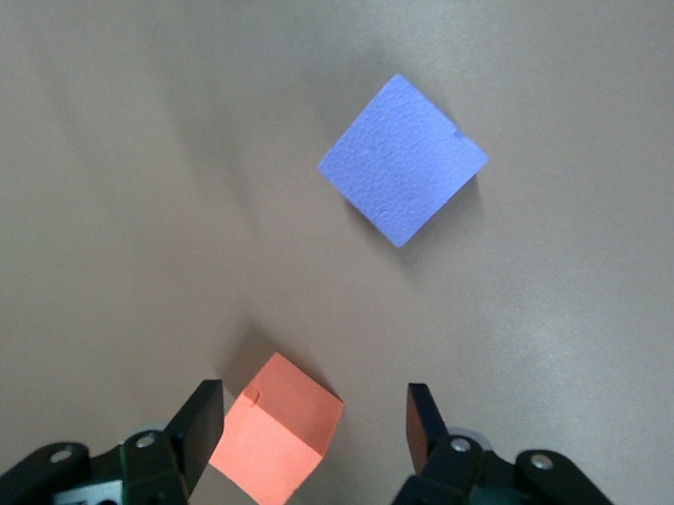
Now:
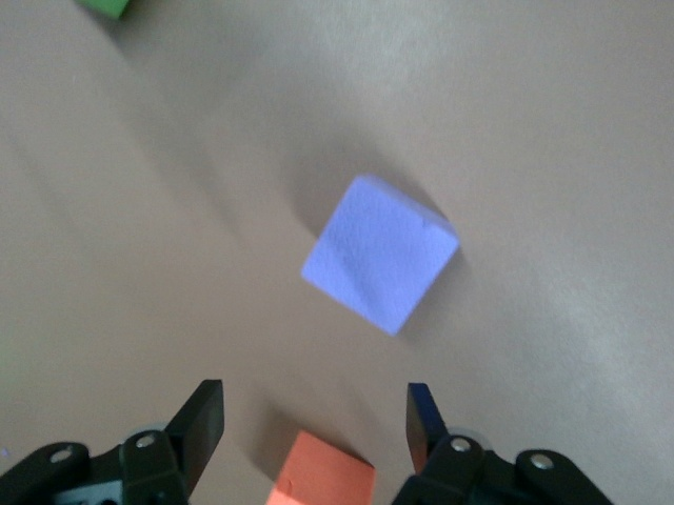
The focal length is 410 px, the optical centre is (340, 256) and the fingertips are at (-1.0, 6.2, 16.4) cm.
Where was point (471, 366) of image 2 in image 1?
[462, 311]
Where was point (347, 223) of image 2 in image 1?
[374, 122]
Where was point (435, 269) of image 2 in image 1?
[459, 183]
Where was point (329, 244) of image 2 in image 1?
[351, 142]
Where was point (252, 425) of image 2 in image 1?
[227, 339]
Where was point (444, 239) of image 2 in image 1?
[475, 152]
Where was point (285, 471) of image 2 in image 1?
[255, 382]
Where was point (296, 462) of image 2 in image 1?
[267, 377]
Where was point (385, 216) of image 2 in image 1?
[417, 119]
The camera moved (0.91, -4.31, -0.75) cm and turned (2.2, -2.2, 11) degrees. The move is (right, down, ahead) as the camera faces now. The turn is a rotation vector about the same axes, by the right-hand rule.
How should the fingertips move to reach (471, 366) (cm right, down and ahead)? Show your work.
Same point in image 1: (462, 311)
Lens distortion: small
Without the rotation = (462, 311) rotated by (-2.2, 2.2, -11) degrees = (490, 302)
Shift in y = 302 − 366 = -64 px
Pixels from centre = 302 − 256 = 46 px
Depth = (focal length × move down − pixels from centre × move ahead) ÷ shift = (410 × (-4.31) − 46 × (-0.75)) ÷ (-64) = (-1767.1 − (-34.5)) ÷ (-64) = -1732.6 ÷ (-64) = 27.1 cm
Right of the camera = (x − centre x) × depth ÷ focal length = (471 − 340) × 27.1 ÷ 410 = 8.7 cm
Down from the camera = (y − centre y) × depth ÷ focal length = (366 − 256) × 27.1 ÷ 410 = 7.3 cm
From the fingertips = (right, down, depth) − fingertips = (8.7, 7.3, 27.1) − (-1.0, 6.2, 16.4) = (9.7, 1.1, 10.7) cm
Would closing now pinch that exact spot? no
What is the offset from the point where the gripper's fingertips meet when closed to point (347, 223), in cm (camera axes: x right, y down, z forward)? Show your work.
Same point in image 1: (374, 122)
Lens distortion: small
Without the rotation = (374, 122) rotated by (-2.2, 2.2, -11) degrees = (365, 133)
Shift in y = 133 − 223 = -90 px
Pixels from centre = 133 − 256 = -123 px
Depth = (focal length × move down − pixels from centre × move ahead) ÷ shift = (410 × (-4.31) − (-123) × (-0.75)) ÷ (-90) = (-1767.1 − 92.25) ÷ (-90) = -1859.35 ÷ (-90) = 20.7 cm
Right of the camera = (x − centre x) × depth ÷ focal length = (347 − 340) × 20.7 ÷ 410 = 0.4 cm
Down from the camera = (y − centre y) × depth ÷ focal length = (223 − 256) × 20.7 ÷ 410 = -1.7 cm
From the fingertips = (right, down, depth) − fingertips = (0.4, -1.7, 20.7) − (-1.0, 6.2, 16.4) = (1.4, -7.9, 4.3) cm
Would closing now pinch that exact spot? no
